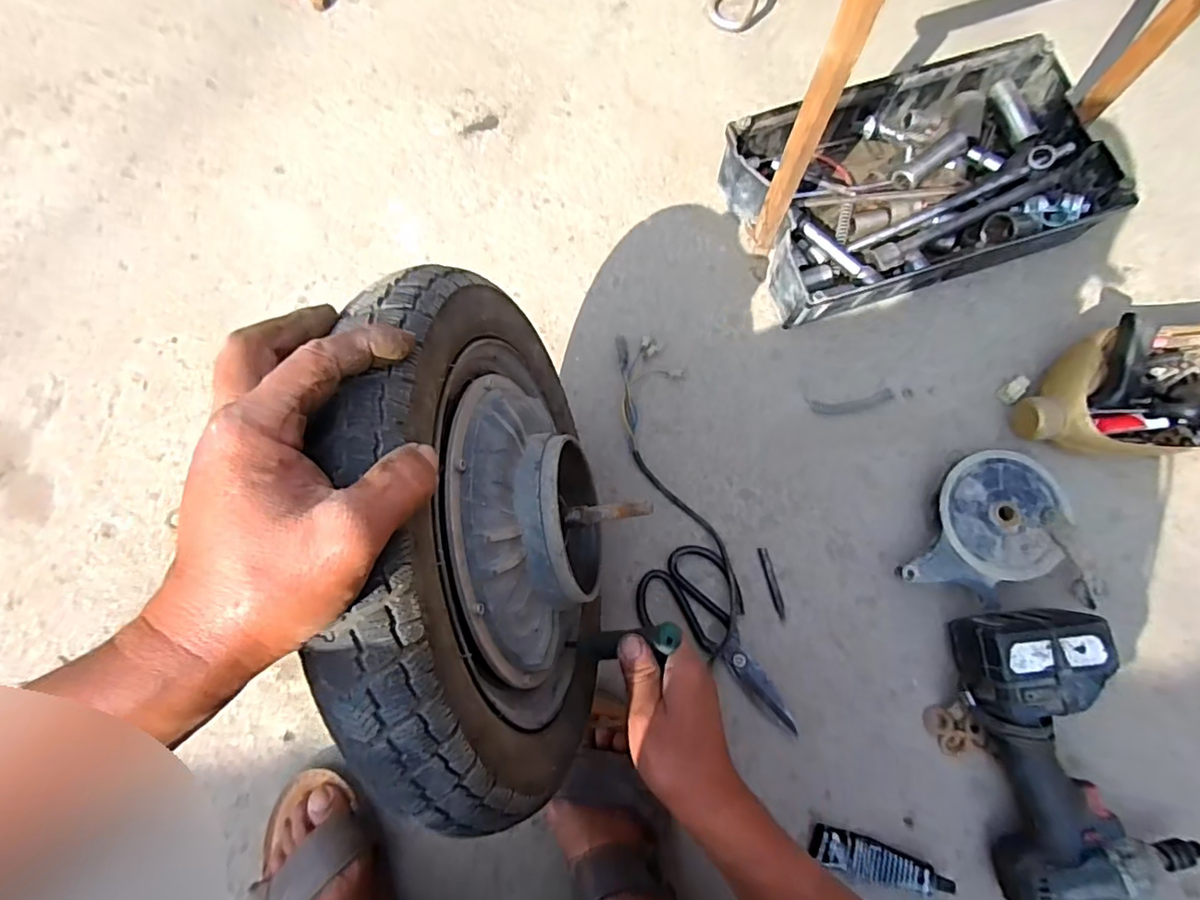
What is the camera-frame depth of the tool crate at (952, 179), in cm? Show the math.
Edge pixels: (742, 224), (1082, 124)
Physical size across the line of sight ≈ 37.5 cm
Size in the image = sqrt((1082 - 742)^2 + (224 - 124)^2) = 354 px
Focal length ≈ 570 px
Depth = focal length * physical size / size in the image = 570 * 37.5 / 354 = 60.4 cm
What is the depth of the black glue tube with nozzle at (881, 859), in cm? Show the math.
Edge pixels: (808, 843), (956, 888)
Physical size across the line of sight ≈ 13.7 cm
Size in the image = sqrt((956 - 808)^2 + (888 - 843)^2) = 155 px
Depth = focal length * physical size / size in the image = 570 * 13.7 / 155 = 50.4 cm
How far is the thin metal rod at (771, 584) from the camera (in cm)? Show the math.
Edge pixels: (761, 547), (784, 621)
Physical size across the line of sight ≈ 7.8 cm
Size in the image = sqrt((784 - 761)^2 + (621 - 547)^2) = 77 px
Depth = focal length * physical size / size in the image = 570 * 7.8 / 77 = 57.7 cm
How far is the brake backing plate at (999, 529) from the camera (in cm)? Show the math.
Edge pixels: (897, 574), (1097, 574)
Physical size across the line of sight ≈ 19.3 cm
Size in the image = 1097 - 897 = 200 px
Depth = focal length * physical size / size in the image = 570 * 19.3 / 200 = 55.0 cm
